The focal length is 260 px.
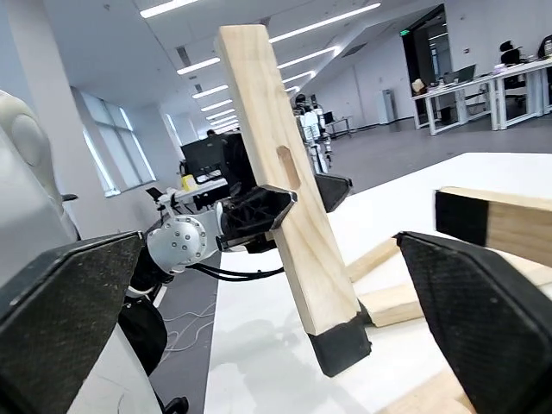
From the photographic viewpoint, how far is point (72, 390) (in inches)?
2.42

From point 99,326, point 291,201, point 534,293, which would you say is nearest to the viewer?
point 534,293

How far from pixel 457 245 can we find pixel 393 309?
21.6cm

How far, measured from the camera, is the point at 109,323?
0.253 feet

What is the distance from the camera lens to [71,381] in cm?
6.1

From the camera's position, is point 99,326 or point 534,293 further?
point 99,326

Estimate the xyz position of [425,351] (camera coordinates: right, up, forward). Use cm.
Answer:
(13.1, -10.9, 22.5)

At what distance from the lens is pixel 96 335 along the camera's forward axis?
7.1 cm

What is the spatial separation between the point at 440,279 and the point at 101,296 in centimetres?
9.4

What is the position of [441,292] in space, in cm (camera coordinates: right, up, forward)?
(4.6, -1.9, 7.1)

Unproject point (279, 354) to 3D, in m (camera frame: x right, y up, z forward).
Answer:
(0.007, -0.140, 0.283)

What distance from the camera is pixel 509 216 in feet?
0.365

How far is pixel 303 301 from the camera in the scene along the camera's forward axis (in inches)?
6.91

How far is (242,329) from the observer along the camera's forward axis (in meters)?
0.344

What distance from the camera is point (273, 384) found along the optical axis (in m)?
0.251

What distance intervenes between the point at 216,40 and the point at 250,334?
304 mm

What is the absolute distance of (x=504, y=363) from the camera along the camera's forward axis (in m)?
0.051

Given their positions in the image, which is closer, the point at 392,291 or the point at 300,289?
the point at 300,289

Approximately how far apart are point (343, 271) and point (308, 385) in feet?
0.405

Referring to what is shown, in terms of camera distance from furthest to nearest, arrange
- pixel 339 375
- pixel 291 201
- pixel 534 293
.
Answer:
pixel 339 375 → pixel 291 201 → pixel 534 293

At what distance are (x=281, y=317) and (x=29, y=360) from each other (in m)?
0.308
